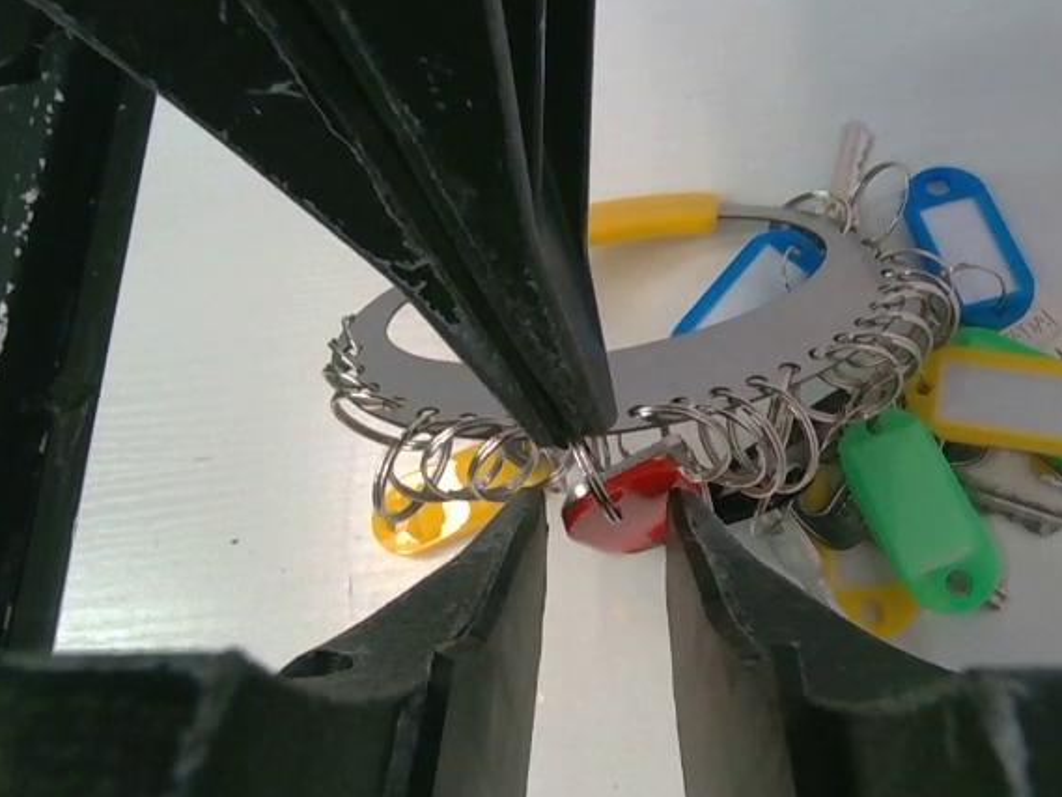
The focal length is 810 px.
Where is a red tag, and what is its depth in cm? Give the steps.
Pixel: (642, 486)
Endpoints: (582, 542), (687, 479)
Size in the image = √((687 - 582)² + (542 - 479)²) = 122 px
True size ≈ 2.2 cm
Distance = focal length · true size / size in the image = 810 · 2.2 / 122 = 14.6 cm
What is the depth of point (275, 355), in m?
0.24
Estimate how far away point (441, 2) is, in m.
0.07
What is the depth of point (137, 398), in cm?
24.5
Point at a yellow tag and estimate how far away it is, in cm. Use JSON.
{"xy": [445, 523], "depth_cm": 20.7}
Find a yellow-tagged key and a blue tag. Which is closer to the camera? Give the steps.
Yellow-tagged key: at (1038, 404), depth ≈ 18.1 cm
Blue tag: at (954, 221), depth ≈ 20.8 cm
Compare the depths: 18.1 < 20.8
Closer to the camera: yellow-tagged key
